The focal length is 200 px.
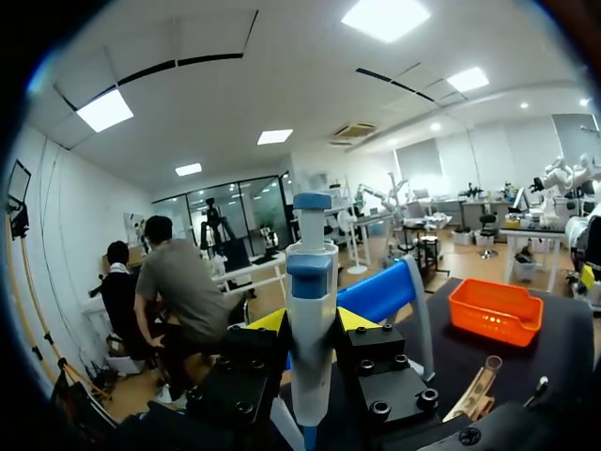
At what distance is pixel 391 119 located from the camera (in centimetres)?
333.4

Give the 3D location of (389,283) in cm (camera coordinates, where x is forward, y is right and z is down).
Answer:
(27.8, 11.9, 7.3)

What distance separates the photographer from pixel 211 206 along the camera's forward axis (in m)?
2.82

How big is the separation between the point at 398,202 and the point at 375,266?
1.10 meters

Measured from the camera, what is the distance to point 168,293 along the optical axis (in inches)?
33.98

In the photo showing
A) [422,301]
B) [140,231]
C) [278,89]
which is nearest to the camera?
[422,301]

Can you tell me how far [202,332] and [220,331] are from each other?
0.10 metres

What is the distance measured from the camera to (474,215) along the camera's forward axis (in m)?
2.83

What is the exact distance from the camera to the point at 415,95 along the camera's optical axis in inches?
87.66

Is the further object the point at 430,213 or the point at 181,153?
the point at 430,213

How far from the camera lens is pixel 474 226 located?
9.416 ft

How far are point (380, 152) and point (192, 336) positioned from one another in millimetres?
6651

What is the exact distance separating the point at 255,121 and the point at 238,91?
36.74 inches

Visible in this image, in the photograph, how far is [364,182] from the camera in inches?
219.67

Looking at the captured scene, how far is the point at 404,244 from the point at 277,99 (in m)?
2.72

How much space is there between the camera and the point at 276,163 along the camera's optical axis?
5540 mm

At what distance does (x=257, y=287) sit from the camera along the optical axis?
3.23 metres

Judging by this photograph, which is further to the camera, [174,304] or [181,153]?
[181,153]

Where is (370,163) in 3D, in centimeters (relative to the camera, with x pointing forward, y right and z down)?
(568.2, 186.2, -221.9)

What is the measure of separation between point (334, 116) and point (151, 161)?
3.44m

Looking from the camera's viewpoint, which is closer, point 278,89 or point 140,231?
point 278,89

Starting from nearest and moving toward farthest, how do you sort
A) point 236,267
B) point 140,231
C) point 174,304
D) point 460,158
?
point 174,304 < point 236,267 < point 140,231 < point 460,158

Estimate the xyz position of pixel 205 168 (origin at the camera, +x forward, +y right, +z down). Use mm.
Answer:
(4239, -2586, -1636)
